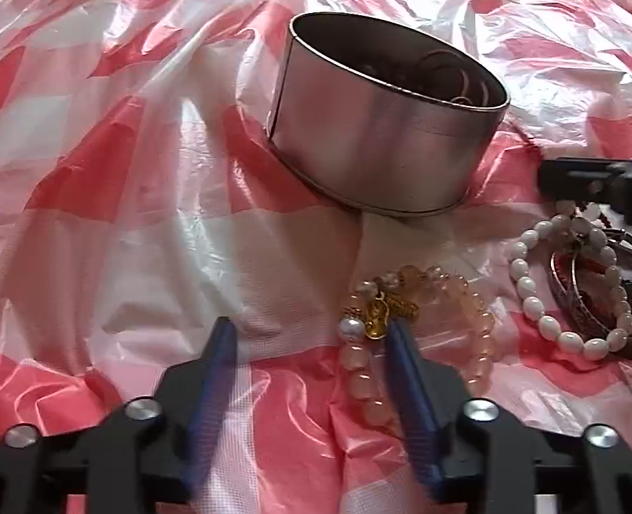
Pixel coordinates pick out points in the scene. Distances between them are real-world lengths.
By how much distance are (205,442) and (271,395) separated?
0.112 feet

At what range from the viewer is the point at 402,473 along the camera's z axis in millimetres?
92

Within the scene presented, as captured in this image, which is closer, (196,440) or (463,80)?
(196,440)

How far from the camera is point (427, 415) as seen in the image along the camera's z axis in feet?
0.266

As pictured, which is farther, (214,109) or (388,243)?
(214,109)

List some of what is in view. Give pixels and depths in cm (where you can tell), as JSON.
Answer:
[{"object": "pink bead bracelet", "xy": [448, 317]}, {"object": "round metal tin", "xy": [382, 122], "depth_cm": 13.3}, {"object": "white bead bracelet", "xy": [550, 304]}]

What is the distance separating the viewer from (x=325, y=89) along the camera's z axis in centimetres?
13.5

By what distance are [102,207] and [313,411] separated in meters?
0.098

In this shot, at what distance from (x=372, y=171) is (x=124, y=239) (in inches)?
3.60

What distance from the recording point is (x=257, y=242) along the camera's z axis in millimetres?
147

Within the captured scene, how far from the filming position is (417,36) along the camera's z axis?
0.189 meters

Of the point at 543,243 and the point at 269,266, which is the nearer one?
the point at 269,266

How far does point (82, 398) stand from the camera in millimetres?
112

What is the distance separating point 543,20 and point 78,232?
402 millimetres

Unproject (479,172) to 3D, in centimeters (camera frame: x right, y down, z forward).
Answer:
(7.7, -3.9, 18.6)

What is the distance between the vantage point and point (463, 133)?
0.137 metres

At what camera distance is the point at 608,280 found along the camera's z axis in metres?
0.154

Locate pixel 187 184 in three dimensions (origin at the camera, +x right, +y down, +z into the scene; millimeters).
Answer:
(-49, -27, 155)
